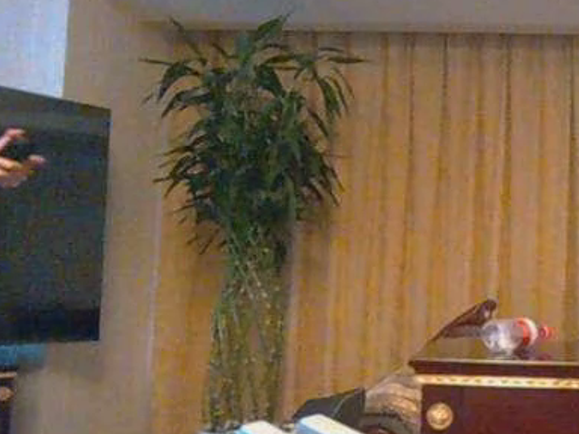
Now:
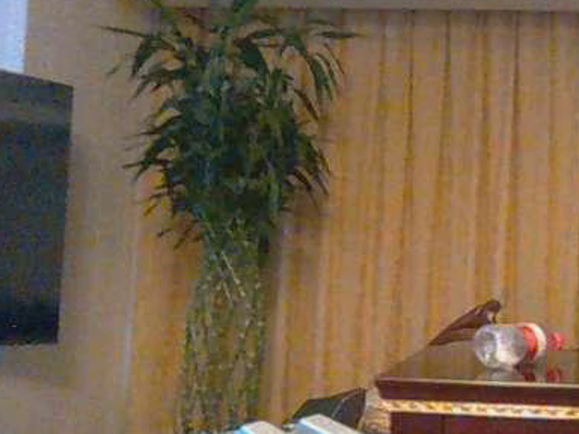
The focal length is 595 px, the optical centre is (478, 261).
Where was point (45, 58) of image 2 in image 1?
[83, 83]
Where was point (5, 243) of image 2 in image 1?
[54, 251]
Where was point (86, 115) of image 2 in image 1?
[115, 132]
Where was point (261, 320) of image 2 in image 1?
[280, 319]
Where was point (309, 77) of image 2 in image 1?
[321, 98]
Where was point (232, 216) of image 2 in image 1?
[254, 225]
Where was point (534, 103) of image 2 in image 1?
[525, 119]
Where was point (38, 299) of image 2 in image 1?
[76, 302]
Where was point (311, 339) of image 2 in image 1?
[321, 337]
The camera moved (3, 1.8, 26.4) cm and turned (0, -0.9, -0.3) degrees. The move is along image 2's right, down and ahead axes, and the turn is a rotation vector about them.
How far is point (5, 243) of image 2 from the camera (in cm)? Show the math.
Match in image 1: (54, 251)
Lens distortion: too large to triangulate
Depth ≈ 197.7 cm
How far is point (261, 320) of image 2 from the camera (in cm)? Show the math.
Match in image 1: (280, 319)
Lens distortion: small
With the camera's turn undone = (280, 319) rotated by (0, 0.9, 0.3) degrees = (290, 318)
Shift in x = 290 − 261 = 29 px
Pixels from centre = 290 − 478 = -188 px
Depth = (focal length × move right − pixels from centre × move ahead) ÷ shift = (595 × 3 − (-188) × 26.4) ÷ 29 = (1785 − (-4963.2)) ÷ 29 = 6748.2 ÷ 29 = 232.7 cm
